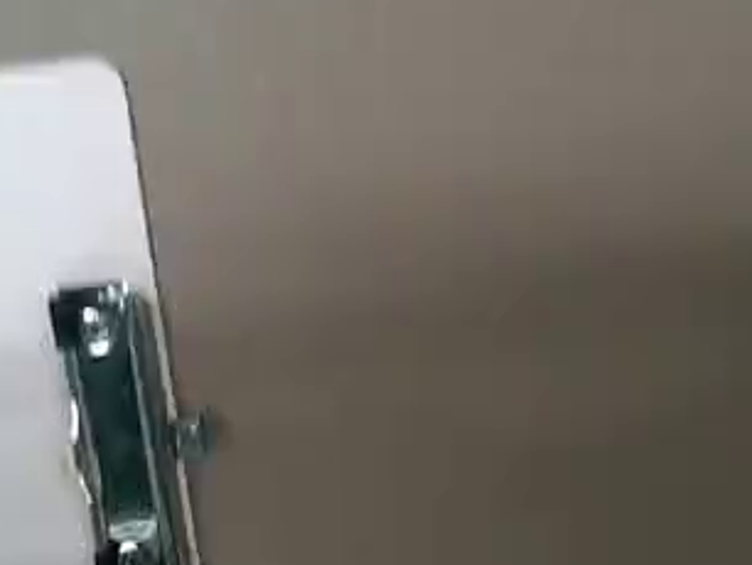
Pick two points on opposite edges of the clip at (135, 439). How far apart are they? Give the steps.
Physical span ≈ 3.8 cm
Edge pixels: (73, 449), (202, 429)
Apparent span = √((202 - 73)² + (449 - 429)²) = 131 px
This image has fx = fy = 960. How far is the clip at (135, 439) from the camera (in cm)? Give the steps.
Distance from the camera = focal length × physical span / apparent span = 960 × 3.8 / 131 = 27.8 cm
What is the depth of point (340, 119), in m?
0.26
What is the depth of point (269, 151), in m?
0.27
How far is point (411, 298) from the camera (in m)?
0.27
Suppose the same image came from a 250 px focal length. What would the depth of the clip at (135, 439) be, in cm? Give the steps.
Distance from the camera = focal length × physical span / apparent span = 250 × 3.8 / 131 = 7.3 cm
